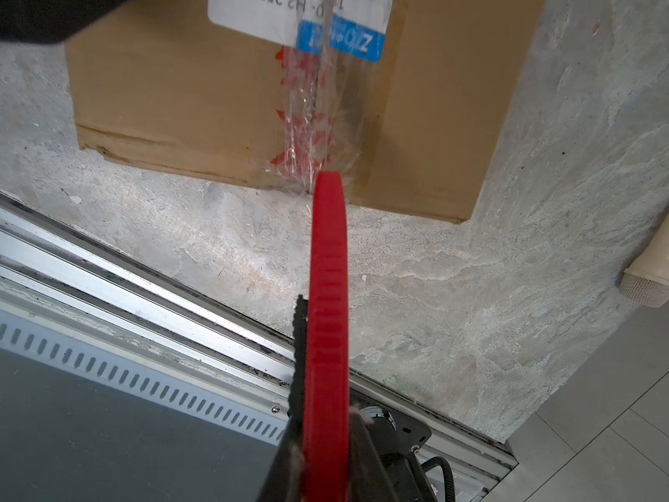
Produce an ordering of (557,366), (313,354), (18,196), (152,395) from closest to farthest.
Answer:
(313,354), (18,196), (152,395), (557,366)

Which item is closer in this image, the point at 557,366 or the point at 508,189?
the point at 508,189

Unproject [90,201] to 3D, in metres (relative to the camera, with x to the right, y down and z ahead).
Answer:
(-0.212, -0.040, 0.236)

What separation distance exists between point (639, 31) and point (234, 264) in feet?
1.437

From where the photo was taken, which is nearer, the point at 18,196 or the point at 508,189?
the point at 18,196

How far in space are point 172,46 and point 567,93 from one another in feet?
1.157

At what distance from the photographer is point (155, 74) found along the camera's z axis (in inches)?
4.87

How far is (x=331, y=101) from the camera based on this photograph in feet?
0.451

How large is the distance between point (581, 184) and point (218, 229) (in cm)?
39.8

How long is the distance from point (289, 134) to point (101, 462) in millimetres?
422

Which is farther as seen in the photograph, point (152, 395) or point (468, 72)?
point (152, 395)

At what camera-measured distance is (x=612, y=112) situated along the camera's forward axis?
0.319 m

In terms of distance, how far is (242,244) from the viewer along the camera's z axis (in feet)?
0.903

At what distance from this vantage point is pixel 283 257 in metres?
0.289

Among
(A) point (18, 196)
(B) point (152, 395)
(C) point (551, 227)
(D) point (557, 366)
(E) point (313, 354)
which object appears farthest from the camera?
(D) point (557, 366)

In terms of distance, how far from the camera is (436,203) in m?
0.167

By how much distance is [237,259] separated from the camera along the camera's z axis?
279 millimetres

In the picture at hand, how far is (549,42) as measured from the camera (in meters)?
0.284

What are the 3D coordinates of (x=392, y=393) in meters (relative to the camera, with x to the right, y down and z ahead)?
(0.077, 0.180, 0.374)

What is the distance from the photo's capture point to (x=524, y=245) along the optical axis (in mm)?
349

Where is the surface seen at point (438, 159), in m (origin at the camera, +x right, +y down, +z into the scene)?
(0.056, -0.045, 0.160)

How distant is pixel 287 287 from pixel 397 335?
151 millimetres

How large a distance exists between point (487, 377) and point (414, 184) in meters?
0.366
